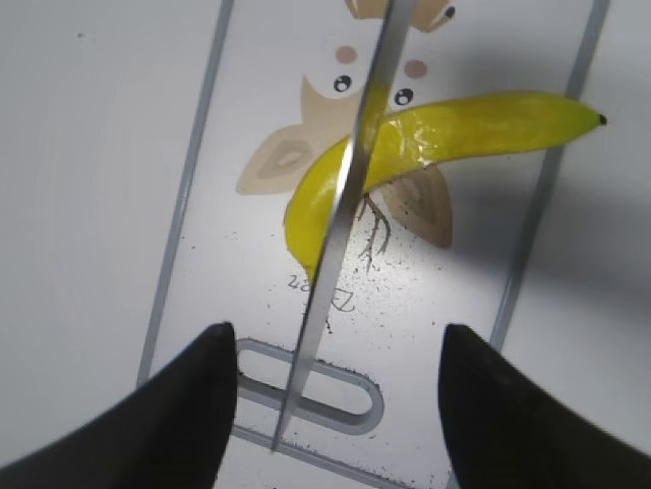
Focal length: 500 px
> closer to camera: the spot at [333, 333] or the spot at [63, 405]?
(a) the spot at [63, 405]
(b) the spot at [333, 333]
b
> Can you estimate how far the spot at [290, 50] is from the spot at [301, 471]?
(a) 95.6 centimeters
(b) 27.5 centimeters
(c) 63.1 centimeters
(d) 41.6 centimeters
b
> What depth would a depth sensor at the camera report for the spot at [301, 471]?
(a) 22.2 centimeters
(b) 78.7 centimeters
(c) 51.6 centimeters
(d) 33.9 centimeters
d
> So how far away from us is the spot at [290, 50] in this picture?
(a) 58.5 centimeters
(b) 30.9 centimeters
b
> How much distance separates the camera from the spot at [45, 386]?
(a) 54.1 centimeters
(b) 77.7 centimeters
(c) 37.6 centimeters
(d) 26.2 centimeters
c
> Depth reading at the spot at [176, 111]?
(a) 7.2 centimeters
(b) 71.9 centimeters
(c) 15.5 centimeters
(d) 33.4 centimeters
d
